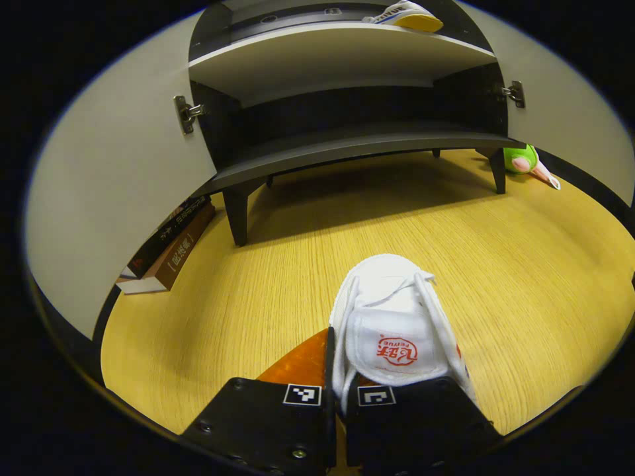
What distance separates the point at column 482, row 141 from the camera?
[a] 29.1 cm [b] 11.7 cm [c] 45.8 cm [d] 18.4 cm
Answer: [d] 18.4 cm
Which is at a greater distance from the camera, the point at column 317, row 224 or the point at column 487, row 244?
[a] the point at column 317, row 224 [b] the point at column 487, row 244
Answer: [a] the point at column 317, row 224
Between the point at column 403, row 330 and the point at column 174, row 190, which is at greater depth?
[a] the point at column 174, row 190 [b] the point at column 403, row 330
Answer: [a] the point at column 174, row 190
Of the point at column 503, row 182 and the point at column 515, row 283, which has the smaller depth?
[a] the point at column 515, row 283 [b] the point at column 503, row 182
Answer: [a] the point at column 515, row 283
